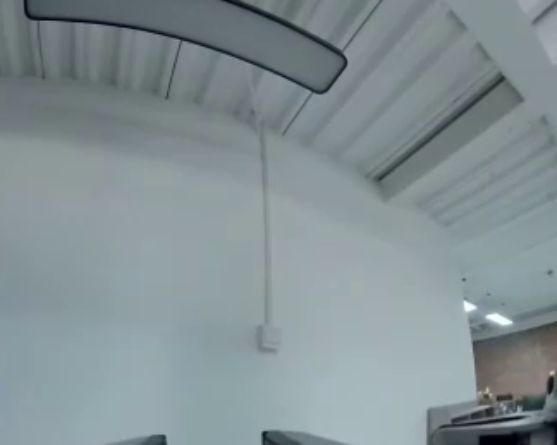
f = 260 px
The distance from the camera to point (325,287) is 121.8 centimeters.
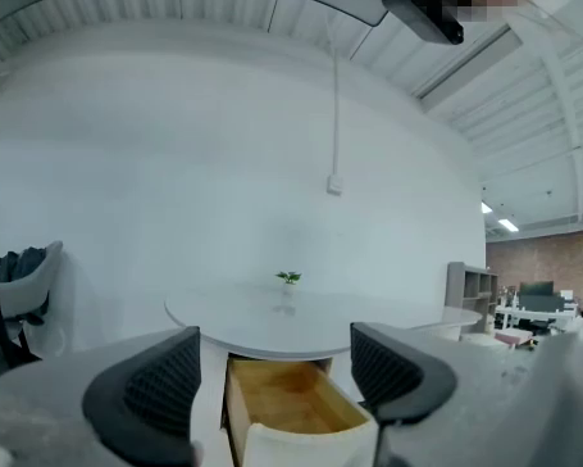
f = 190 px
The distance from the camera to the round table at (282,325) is 38.7 centimeters.
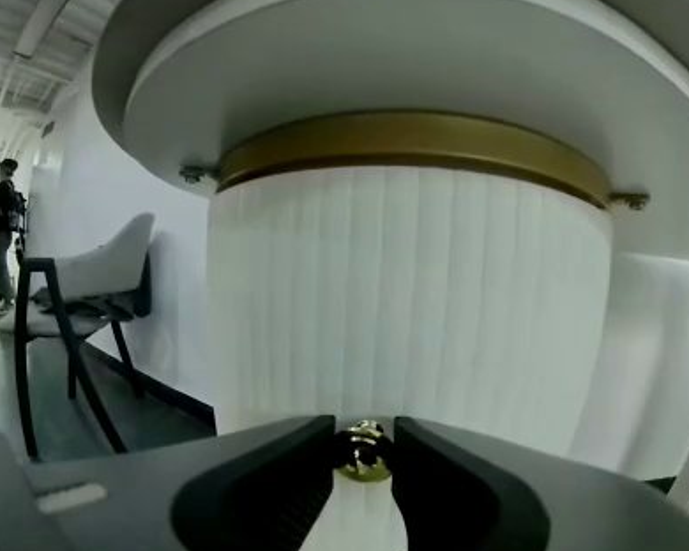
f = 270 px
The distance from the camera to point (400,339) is 10.1 centimeters.
